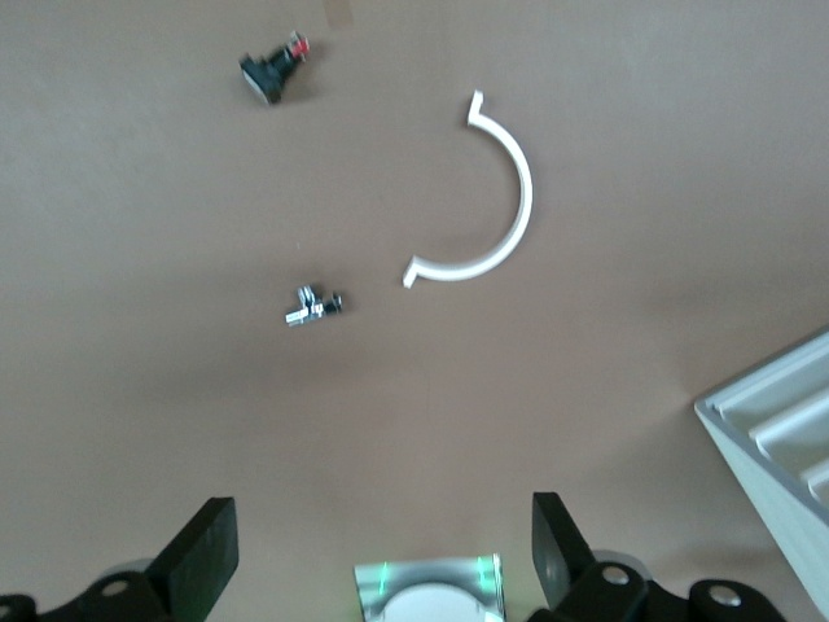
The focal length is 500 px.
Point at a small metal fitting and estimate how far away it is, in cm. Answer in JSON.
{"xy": [315, 307], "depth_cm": 52.7}
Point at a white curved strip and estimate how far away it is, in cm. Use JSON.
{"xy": [424, 268], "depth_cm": 51.4}
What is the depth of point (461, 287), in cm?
53.4
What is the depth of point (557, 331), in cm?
54.7
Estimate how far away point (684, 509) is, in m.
0.618
